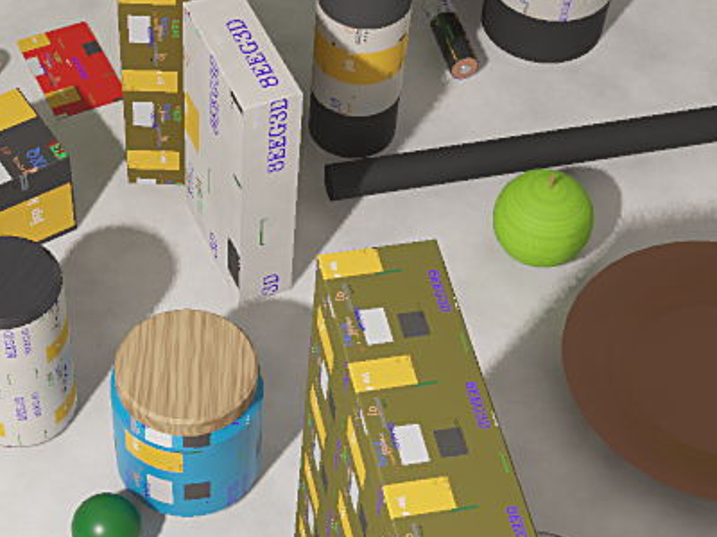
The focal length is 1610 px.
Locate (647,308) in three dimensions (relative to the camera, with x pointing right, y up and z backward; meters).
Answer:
(0.180, -0.026, -1.024)

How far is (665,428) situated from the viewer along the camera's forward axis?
3.183ft

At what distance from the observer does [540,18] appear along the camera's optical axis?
3.745 ft

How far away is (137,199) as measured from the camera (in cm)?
106.3

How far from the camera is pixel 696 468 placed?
945 mm

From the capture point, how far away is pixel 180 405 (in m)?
0.843

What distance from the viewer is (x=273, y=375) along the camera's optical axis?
979 mm

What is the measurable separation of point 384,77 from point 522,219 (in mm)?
131

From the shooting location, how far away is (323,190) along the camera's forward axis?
3.541ft

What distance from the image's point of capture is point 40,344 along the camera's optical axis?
863 mm

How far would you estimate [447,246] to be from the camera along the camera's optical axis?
41.56 inches

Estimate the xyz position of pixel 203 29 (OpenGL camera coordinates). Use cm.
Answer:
(-8.8, 13.6, -91.7)

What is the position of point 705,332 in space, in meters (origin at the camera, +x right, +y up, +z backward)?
(0.215, -0.040, -1.020)
